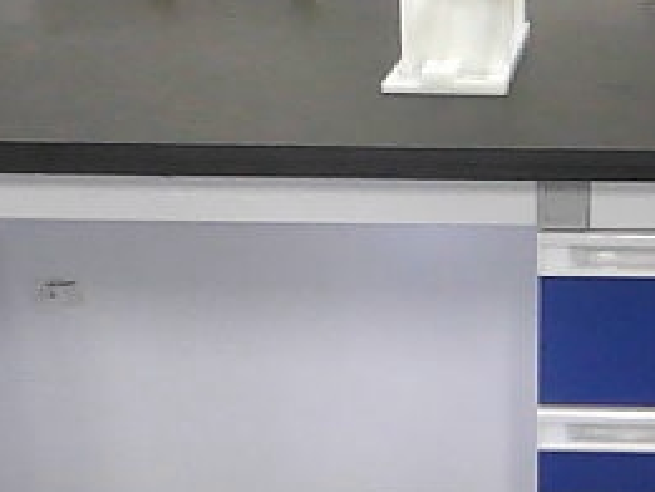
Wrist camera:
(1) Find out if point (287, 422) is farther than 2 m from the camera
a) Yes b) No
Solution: b
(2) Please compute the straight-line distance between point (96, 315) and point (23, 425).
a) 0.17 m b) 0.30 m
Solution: a
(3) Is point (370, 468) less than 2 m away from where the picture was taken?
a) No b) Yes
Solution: b
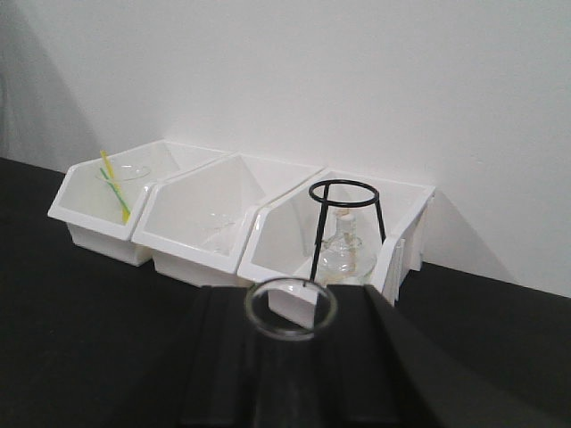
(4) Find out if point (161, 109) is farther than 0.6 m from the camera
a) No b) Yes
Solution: b
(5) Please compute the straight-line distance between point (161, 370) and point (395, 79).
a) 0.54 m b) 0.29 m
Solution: a
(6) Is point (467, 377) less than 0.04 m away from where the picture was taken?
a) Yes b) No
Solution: b
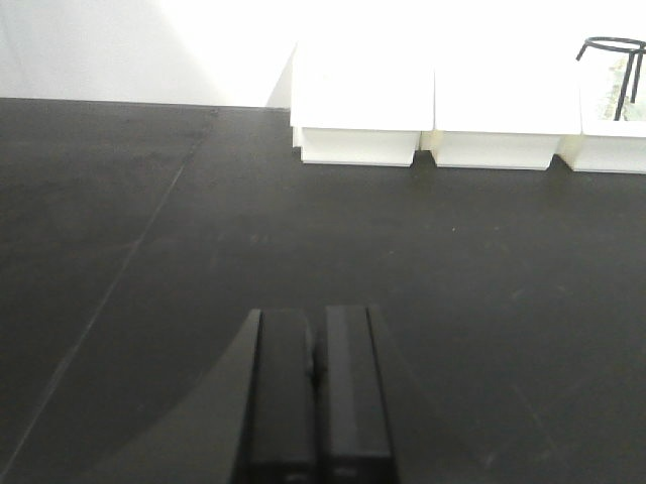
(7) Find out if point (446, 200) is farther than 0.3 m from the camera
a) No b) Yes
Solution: b
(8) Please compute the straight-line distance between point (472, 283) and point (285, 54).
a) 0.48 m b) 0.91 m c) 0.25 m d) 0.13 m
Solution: a
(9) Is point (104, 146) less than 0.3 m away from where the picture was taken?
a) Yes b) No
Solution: b
